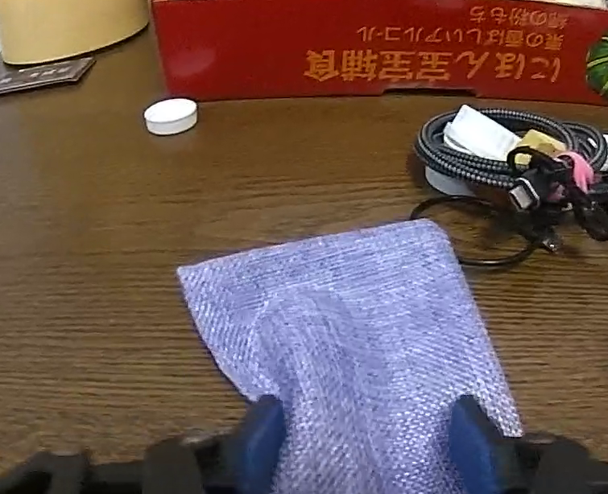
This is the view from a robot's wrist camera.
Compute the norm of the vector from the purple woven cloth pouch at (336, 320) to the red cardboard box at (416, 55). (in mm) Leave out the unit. 201
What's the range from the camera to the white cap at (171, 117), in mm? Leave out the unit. 322
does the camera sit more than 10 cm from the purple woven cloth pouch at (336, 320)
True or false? true
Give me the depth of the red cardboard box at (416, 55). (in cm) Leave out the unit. 32.8
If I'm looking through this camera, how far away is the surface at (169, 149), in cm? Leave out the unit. 31.2
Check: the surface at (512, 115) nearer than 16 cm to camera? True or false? false
